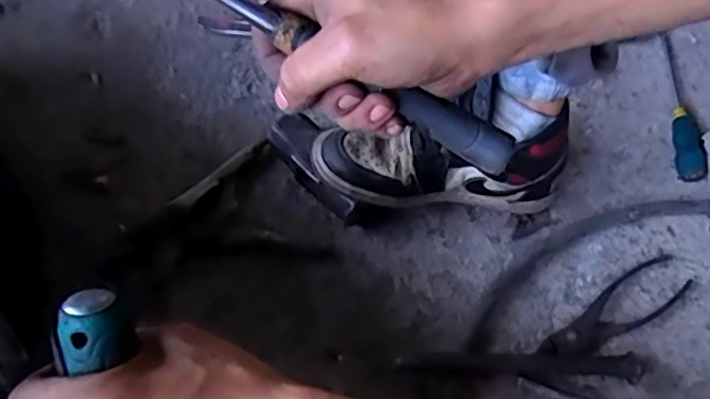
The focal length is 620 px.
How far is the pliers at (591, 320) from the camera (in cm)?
65.2
